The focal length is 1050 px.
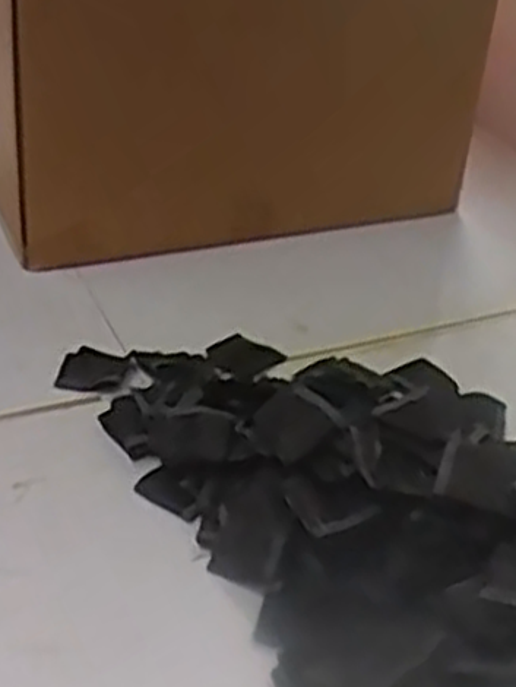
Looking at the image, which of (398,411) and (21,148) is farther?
(21,148)

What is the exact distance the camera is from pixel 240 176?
3.206 feet

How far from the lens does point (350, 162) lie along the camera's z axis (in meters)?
1.016

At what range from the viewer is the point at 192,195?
38.38 inches

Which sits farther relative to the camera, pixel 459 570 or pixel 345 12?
pixel 345 12

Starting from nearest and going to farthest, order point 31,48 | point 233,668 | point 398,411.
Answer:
1. point 233,668
2. point 398,411
3. point 31,48

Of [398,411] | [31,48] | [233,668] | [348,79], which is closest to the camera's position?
[233,668]

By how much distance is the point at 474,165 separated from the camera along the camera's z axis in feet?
3.841

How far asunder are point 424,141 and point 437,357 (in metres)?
0.268

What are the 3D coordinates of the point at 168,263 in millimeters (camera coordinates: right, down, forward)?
(-88, -78, 1034)

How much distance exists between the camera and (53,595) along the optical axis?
24.93 inches

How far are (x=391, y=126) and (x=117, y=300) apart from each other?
0.311m

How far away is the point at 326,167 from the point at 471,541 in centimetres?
49.8

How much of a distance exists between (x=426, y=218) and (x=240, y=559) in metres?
0.567

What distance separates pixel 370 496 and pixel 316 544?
44 millimetres

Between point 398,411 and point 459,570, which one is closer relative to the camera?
point 459,570

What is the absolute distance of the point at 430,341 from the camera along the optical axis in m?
0.897

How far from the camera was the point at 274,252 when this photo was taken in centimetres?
106.3

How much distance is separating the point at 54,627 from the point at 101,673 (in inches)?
1.77

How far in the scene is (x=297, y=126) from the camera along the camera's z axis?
37.89 inches

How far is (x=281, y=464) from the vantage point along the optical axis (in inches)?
25.89

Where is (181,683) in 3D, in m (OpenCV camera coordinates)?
(-0.042, 0.187, 0.583)

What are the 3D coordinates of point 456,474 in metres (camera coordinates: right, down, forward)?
(0.118, 0.078, 0.628)
